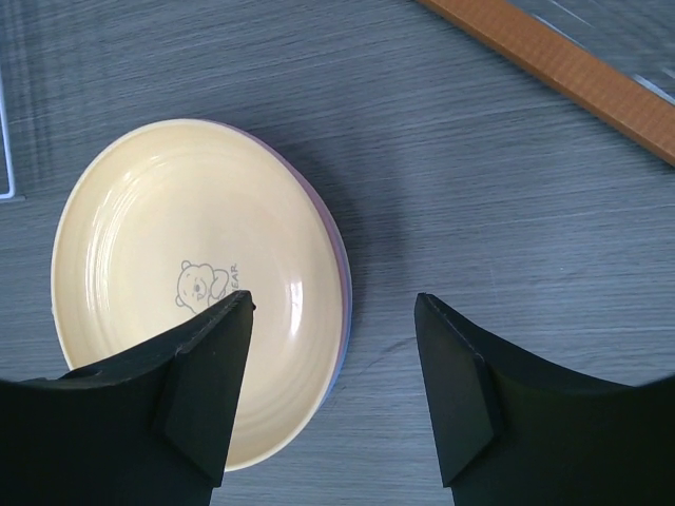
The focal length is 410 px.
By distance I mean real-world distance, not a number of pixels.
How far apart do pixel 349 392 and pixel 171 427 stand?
20.4 centimetres

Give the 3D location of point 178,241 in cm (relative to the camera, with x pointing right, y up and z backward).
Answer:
(-10.2, 0.7, -26.1)

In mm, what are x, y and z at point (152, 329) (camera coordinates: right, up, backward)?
(-123, -51, -270)

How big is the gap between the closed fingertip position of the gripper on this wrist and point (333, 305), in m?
0.071

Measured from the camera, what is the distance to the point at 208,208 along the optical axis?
25.1 centimetres

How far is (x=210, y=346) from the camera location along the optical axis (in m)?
0.102

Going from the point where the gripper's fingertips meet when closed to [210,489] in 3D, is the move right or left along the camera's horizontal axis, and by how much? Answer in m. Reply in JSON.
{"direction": "left", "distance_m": 0.030}

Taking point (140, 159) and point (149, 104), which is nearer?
point (140, 159)

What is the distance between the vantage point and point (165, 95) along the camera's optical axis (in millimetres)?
282

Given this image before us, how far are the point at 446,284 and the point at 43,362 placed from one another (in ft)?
1.032

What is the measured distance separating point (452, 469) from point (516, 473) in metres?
0.037

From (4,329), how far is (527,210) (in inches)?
15.68

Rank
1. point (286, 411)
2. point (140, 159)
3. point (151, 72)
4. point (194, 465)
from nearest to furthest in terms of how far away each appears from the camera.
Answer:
point (194, 465)
point (286, 411)
point (140, 159)
point (151, 72)

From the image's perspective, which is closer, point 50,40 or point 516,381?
point 516,381

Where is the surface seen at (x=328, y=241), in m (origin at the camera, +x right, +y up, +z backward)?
(-0.005, 0.005, -0.211)

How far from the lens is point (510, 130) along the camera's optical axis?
23.7 centimetres

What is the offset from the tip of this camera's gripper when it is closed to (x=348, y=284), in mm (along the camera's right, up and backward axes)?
(8, 1, -76)

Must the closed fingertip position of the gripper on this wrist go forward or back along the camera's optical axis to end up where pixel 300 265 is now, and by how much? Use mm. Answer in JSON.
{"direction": "forward", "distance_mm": 87}

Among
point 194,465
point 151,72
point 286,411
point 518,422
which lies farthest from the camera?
point 151,72

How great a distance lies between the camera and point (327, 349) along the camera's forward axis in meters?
0.219

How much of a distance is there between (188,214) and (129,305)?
7.8cm

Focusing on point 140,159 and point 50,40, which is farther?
point 50,40

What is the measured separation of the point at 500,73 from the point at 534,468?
0.229 metres

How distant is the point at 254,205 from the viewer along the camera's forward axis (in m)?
0.243

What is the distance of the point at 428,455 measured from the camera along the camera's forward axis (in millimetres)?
264

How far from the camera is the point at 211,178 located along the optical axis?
0.248 meters

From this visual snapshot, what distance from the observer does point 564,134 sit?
23.1 centimetres
